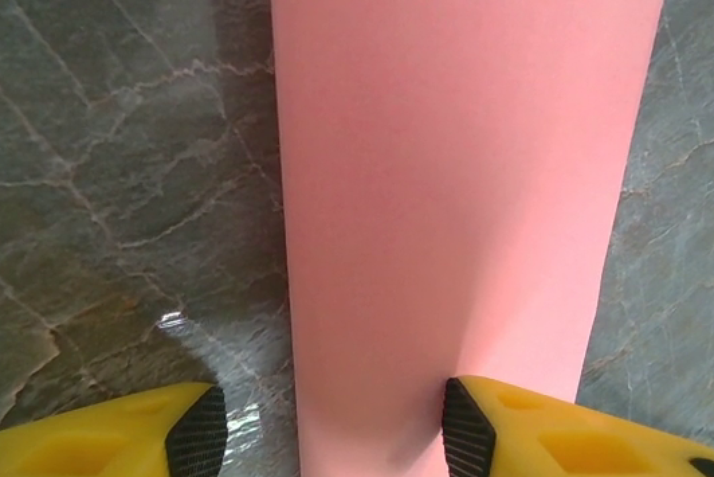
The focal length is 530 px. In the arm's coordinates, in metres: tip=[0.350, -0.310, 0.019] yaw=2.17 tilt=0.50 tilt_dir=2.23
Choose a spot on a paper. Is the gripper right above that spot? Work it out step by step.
Paper: at (467, 23)
Going straight down, the gripper lands at: (329, 398)
Gap right in the picture ≈ 0.021 m
Gap up in the picture ≈ 0.063 m
Picture right, in the arm's axes = (cos(yaw), sin(yaw)) = (cos(2.17), sin(2.17)) = (-0.564, 0.826)
Picture up, in the arm's axes = (-sin(yaw), cos(yaw)) = (-0.826, -0.564)
Move = gap right × picture right + gap up × picture up = 0.021 × (-0.564, 0.826) + 0.063 × (-0.826, -0.564) = (-0.064, -0.018) m
Target = tip + move = (0.350, -0.310) + (-0.064, -0.018) = (0.286, -0.328) m
Distance to move = √((-0.064)² + (-0.018)²) = 0.066 m
Lined up (within 0.02 m)? 0.066 ≥ 0.02, so no
